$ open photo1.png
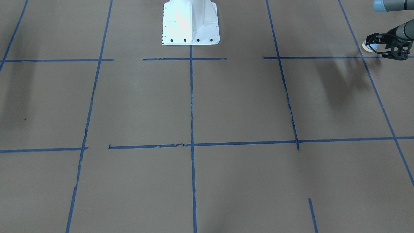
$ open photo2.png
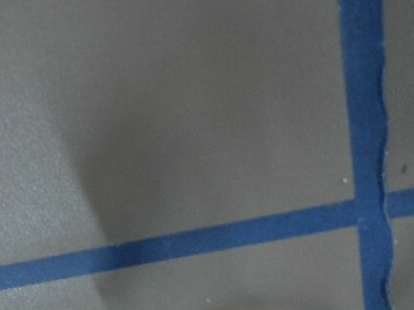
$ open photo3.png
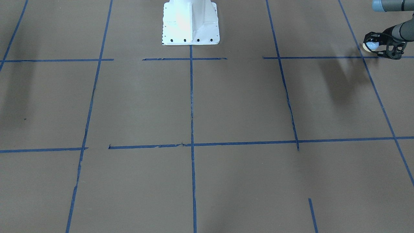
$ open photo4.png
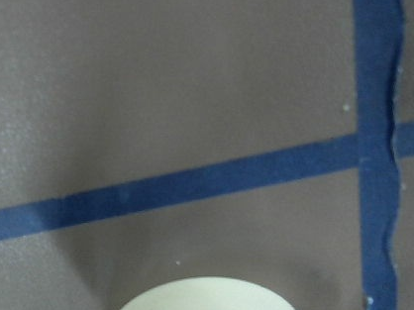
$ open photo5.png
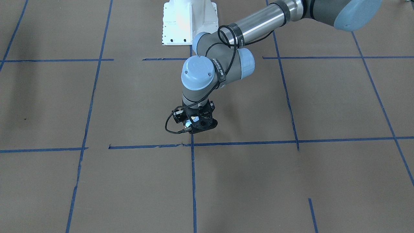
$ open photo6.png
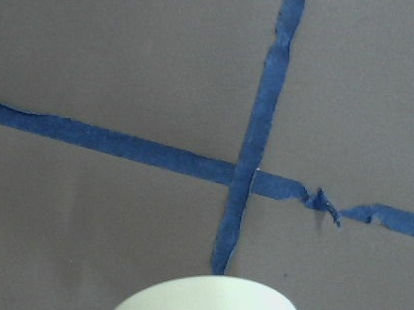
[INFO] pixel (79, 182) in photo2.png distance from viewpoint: 148 mm
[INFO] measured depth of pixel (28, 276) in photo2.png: 164 mm
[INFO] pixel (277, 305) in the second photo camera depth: 171 mm
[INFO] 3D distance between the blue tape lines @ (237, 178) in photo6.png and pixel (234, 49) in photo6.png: 55 mm
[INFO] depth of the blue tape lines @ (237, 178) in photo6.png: 200 mm
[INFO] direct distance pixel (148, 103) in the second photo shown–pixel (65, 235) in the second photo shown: 57 mm
